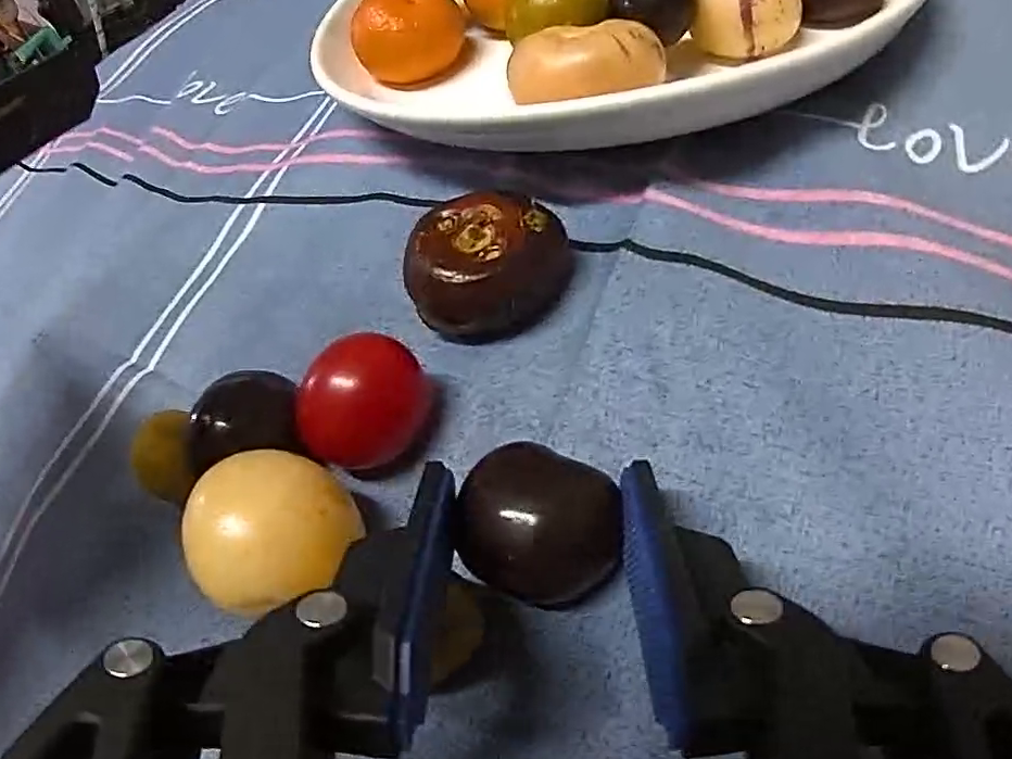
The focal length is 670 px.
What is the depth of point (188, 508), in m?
0.120
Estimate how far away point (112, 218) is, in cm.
28.0
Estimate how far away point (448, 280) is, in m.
0.158
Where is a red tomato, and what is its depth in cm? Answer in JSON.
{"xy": [366, 391], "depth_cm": 13.9}
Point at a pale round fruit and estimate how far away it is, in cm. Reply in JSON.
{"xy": [269, 523], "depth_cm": 11.5}
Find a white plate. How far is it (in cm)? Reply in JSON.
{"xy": [469, 112], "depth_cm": 17.2}
